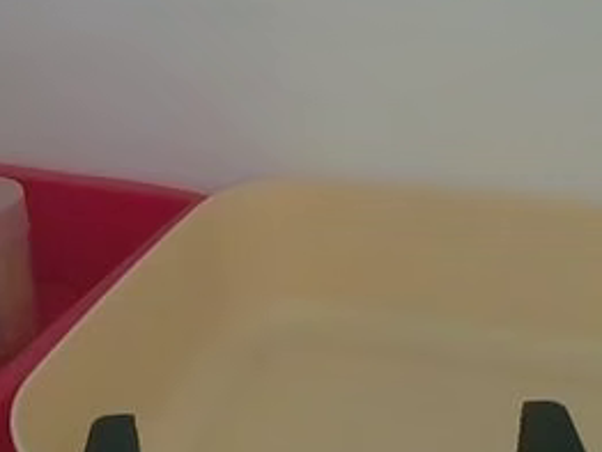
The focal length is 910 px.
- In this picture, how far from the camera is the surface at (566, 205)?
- 17.0 in.
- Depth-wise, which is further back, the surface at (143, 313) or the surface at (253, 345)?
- The surface at (253, 345).
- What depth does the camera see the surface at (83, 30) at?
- 18.7 in.
